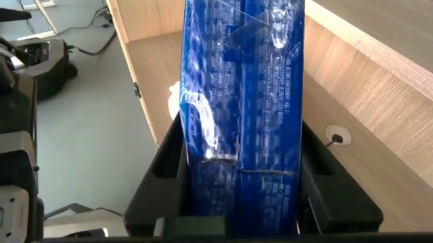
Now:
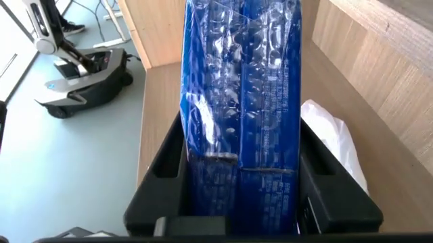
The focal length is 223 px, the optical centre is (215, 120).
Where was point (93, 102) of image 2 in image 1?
[35, 96]
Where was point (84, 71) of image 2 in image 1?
[20, 64]
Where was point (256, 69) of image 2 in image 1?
moved
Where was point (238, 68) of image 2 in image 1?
moved
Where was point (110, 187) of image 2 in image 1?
[75, 174]
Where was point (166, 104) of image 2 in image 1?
[151, 67]
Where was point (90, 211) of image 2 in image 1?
[57, 199]
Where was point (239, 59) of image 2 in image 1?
moved
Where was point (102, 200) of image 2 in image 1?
[69, 187]
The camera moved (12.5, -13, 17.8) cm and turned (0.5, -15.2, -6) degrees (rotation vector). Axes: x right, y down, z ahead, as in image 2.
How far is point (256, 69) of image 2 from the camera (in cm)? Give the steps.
Same point in image 1: it moved, so can't triangulate
Depth ≈ 8.4 cm
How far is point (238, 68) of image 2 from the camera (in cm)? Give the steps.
Same point in image 1: it moved, so can't triangulate
Depth ≈ 8.4 cm
